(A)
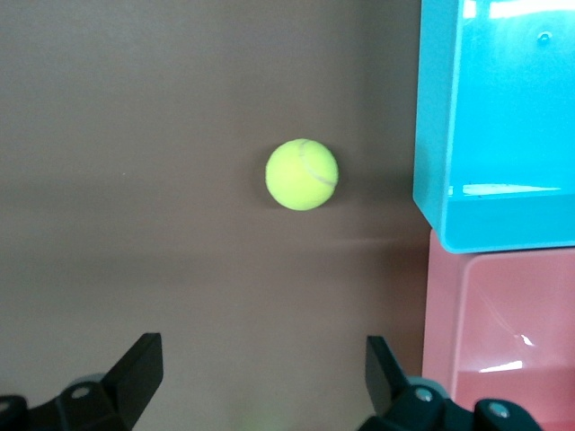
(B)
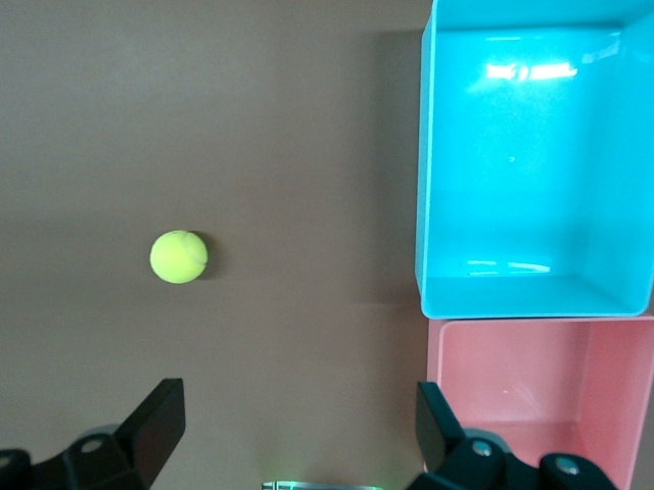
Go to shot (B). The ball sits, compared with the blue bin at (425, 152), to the left in the photo.
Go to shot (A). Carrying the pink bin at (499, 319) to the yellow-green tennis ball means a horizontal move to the left in the frame.
